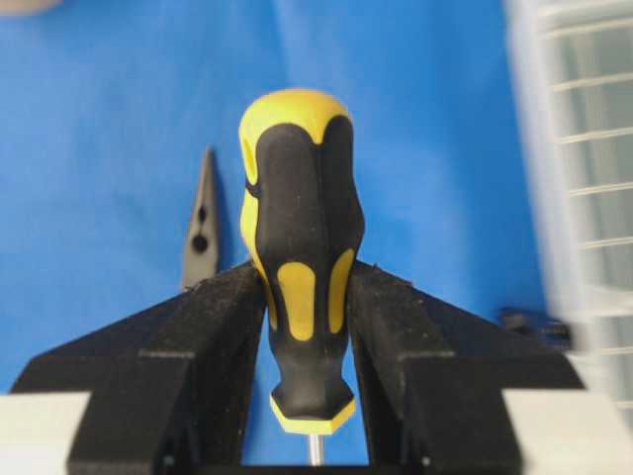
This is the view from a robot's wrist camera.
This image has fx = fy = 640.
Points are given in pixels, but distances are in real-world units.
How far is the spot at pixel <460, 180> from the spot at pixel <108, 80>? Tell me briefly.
It's about 7.3 inches.

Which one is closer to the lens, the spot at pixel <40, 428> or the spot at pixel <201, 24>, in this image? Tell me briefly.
The closer one is the spot at pixel <40, 428>.

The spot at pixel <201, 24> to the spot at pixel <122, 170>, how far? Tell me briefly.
3.3 inches or so.

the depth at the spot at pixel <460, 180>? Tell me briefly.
Roughly 11.8 inches.

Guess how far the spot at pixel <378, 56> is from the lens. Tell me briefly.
Roughly 11.9 inches.

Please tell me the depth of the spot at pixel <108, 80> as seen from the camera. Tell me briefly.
13.0 inches from the camera.

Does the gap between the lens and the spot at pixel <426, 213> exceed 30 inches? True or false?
False.

